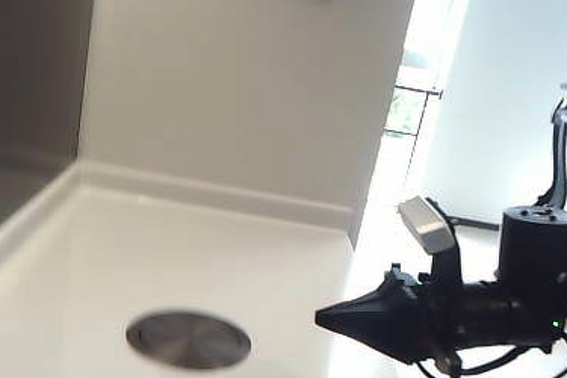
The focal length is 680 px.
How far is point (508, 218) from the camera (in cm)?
57.7
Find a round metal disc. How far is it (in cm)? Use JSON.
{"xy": [194, 340], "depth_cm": 91.4}
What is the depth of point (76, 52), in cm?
126.8
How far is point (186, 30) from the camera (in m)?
1.347
